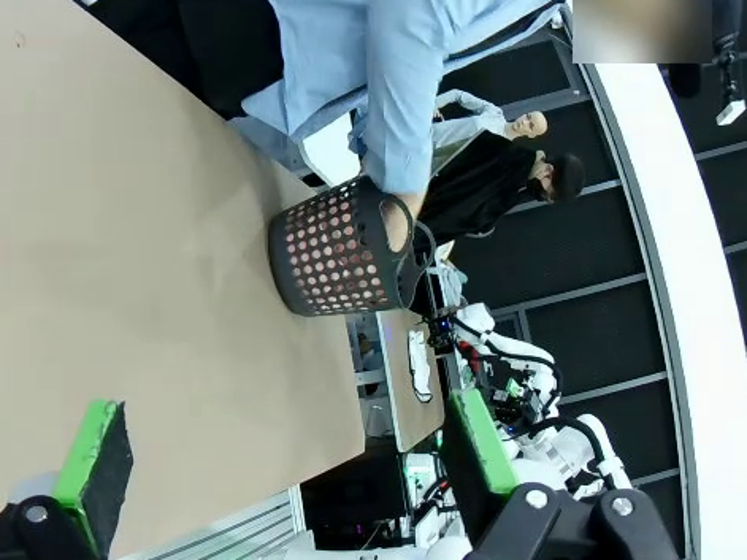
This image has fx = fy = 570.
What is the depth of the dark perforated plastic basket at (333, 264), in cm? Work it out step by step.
Physical size ≈ 20.7 cm
Opposite edges: (331, 189), (355, 312)
Size in the image = sqrt((355 - 331)^2 + (312 - 189)^2) = 125 px
Distance from the camera = focal length * physical size / size in the image = 570 * 20.7 / 125 = 94.4 cm
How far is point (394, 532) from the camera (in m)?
1.978
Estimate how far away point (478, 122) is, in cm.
324.3
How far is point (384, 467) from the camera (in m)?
1.989
